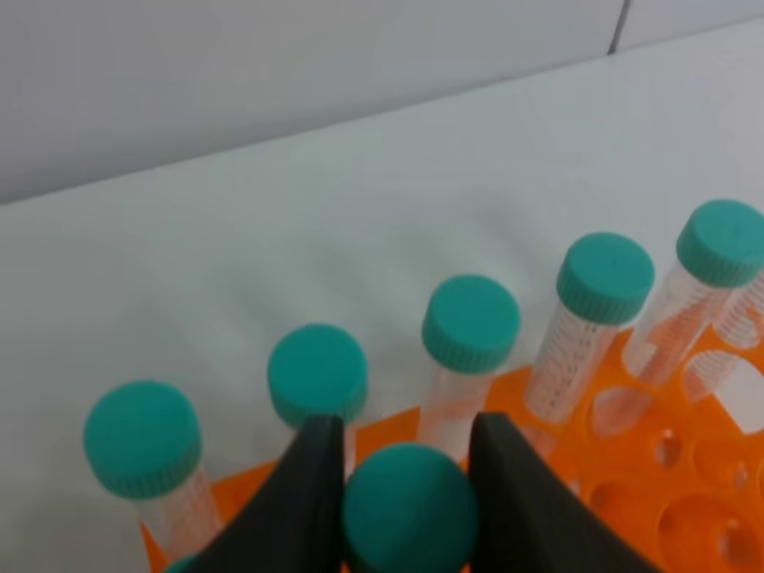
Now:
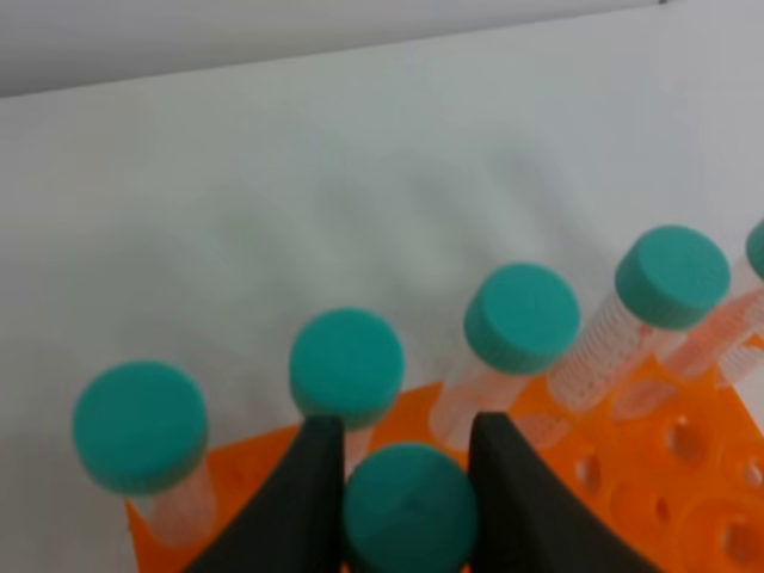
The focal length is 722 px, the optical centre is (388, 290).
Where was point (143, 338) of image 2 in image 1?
hidden
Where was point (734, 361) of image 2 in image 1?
[707, 368]
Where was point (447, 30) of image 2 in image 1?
[416, 98]
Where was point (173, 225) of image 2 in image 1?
[170, 291]
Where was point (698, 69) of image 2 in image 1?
[654, 110]
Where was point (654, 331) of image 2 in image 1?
[598, 328]
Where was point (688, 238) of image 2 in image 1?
[617, 241]
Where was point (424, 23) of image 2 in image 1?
[394, 93]
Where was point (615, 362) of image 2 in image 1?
[573, 365]
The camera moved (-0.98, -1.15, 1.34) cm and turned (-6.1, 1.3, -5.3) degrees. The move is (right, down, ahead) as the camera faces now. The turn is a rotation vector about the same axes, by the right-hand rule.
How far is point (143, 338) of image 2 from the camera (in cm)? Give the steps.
In image 1: hidden, so can't triangulate
Estimated depth ≈ 19.6 cm
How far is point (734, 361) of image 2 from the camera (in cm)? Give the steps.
In image 1: (707, 368)
Lens distortion: small
Without the rotation = (707, 368) rotated by (6.1, -1.3, 5.3) degrees = (680, 318)
Disparity in x = 680 - 734 = -54 px
Pixels from centre = 680 - 388 = 292 px
Depth = (focal length · move right - pixels from centre · move ahead) / disparity = (722 · (-0.98) - 292 · 1.34) / (-54) = (-707.56 - 391.28) / (-54) = -1098.84 / (-54) = 20.3 cm
